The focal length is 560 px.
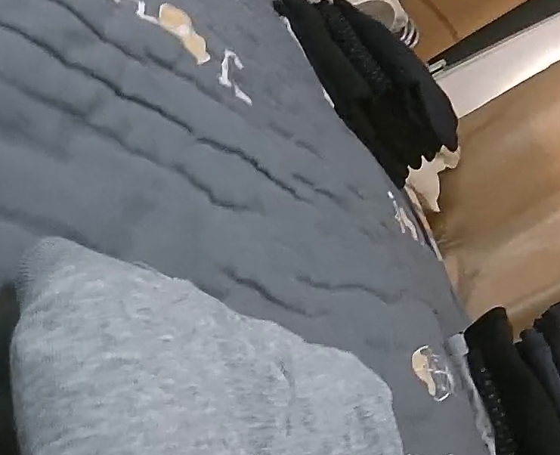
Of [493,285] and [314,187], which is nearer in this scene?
[314,187]

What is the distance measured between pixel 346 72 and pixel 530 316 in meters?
0.994

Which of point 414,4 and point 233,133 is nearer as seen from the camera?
point 233,133

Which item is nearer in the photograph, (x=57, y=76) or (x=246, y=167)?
(x=57, y=76)

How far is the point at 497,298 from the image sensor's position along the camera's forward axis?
1593 millimetres

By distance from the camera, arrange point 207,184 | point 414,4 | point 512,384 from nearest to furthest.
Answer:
1. point 207,184
2. point 512,384
3. point 414,4

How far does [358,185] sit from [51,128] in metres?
0.471

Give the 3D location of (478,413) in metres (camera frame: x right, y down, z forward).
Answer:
(0.238, 0.202, 0.603)

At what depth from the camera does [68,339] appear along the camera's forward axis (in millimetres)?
97

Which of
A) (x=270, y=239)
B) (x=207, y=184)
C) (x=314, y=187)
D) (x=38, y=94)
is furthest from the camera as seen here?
(x=314, y=187)

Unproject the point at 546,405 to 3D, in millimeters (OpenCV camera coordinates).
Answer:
(307, 181, 563)

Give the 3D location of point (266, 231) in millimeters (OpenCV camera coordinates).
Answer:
(-8, 3, 347)

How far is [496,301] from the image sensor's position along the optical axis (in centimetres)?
159.4

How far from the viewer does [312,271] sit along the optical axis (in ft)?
1.227

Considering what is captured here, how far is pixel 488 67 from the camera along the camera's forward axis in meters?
1.898

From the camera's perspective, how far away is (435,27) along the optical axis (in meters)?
1.956

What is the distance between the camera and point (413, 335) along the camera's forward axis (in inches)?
20.49

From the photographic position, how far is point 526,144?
1.703m

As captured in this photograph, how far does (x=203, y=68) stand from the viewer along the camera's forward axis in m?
0.410

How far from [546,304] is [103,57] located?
153.3 cm

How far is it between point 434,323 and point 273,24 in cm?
52.6

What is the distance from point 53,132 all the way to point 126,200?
0.041 meters

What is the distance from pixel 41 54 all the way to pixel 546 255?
160.3 cm
